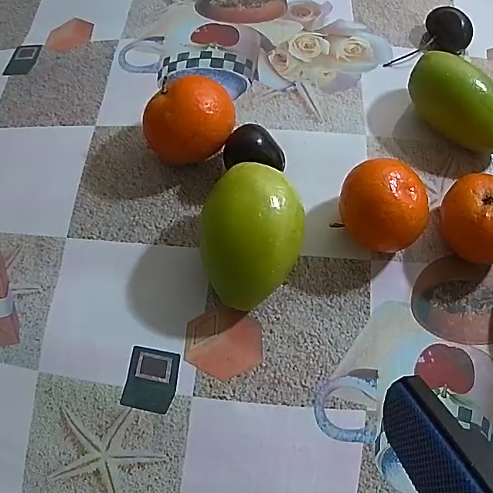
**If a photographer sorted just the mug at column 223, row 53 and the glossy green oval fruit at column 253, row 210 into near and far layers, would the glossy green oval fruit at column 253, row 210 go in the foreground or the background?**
The foreground.

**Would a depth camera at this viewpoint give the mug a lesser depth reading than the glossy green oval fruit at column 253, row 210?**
No.

